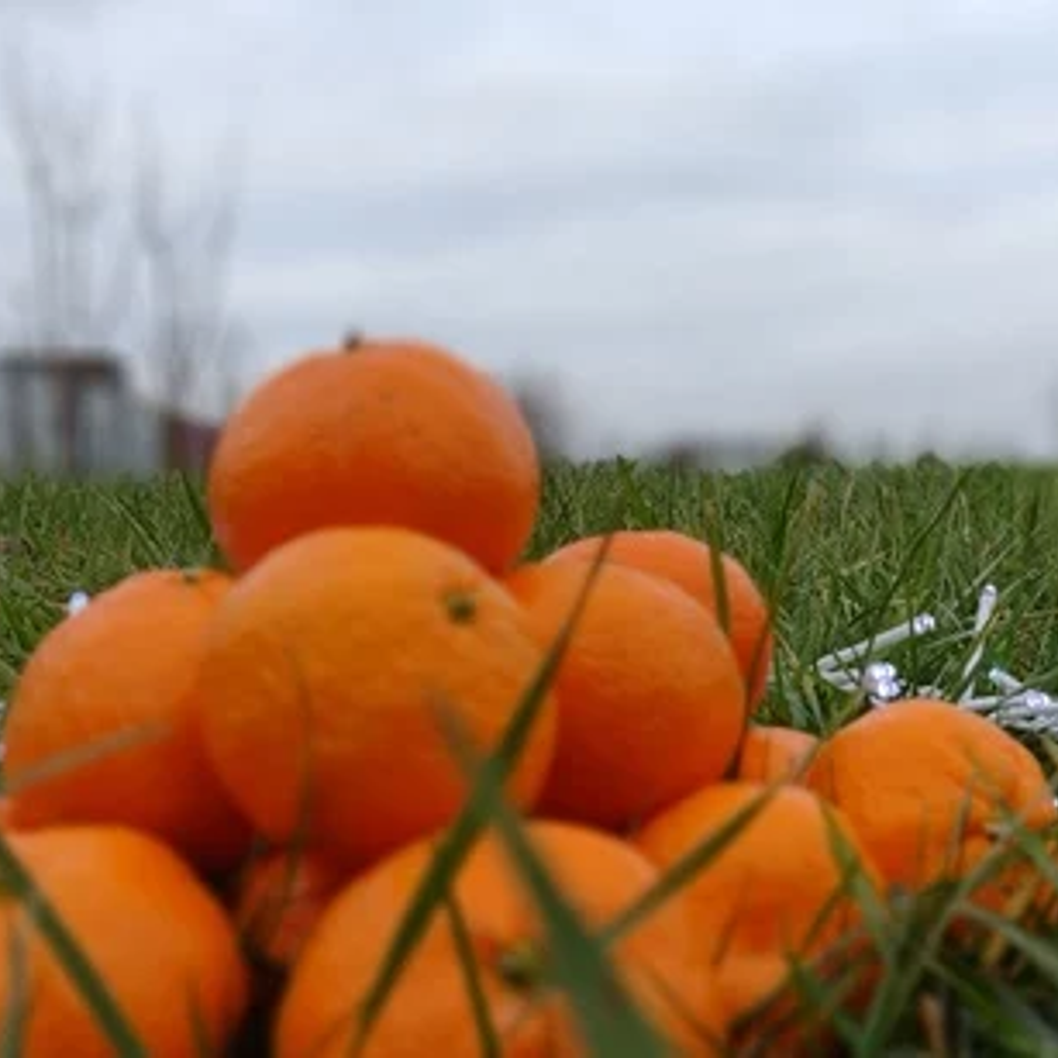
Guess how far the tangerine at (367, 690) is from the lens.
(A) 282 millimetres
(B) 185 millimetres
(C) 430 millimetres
C
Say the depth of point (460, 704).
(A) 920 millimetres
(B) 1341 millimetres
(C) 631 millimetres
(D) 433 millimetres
D
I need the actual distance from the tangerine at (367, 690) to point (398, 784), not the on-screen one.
17 millimetres
